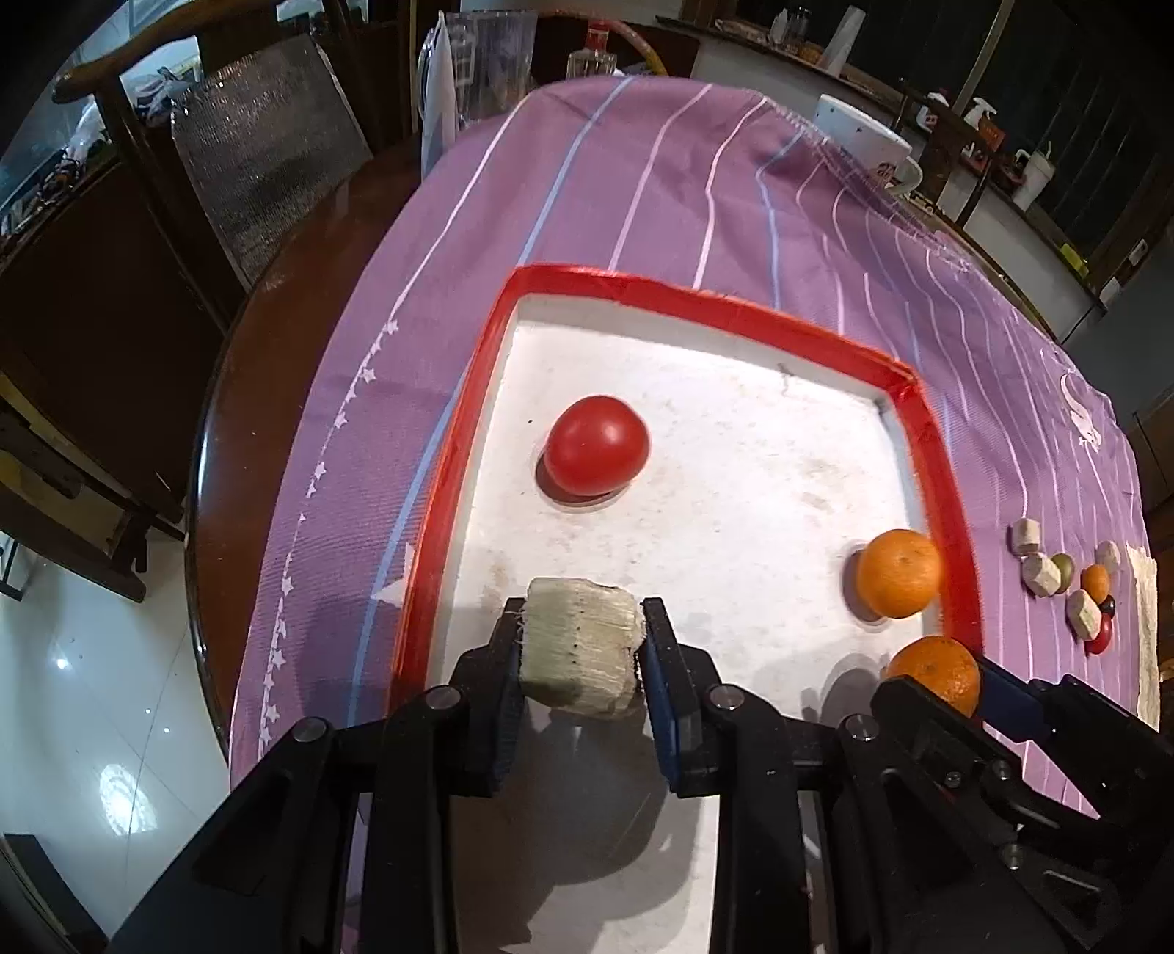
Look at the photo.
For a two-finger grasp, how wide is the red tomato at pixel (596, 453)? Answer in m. 0.034 meters
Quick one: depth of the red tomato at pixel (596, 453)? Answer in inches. 5.3 inches
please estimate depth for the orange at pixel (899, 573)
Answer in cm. 13.0 centimeters
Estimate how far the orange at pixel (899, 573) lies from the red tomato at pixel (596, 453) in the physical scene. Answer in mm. 115 millimeters
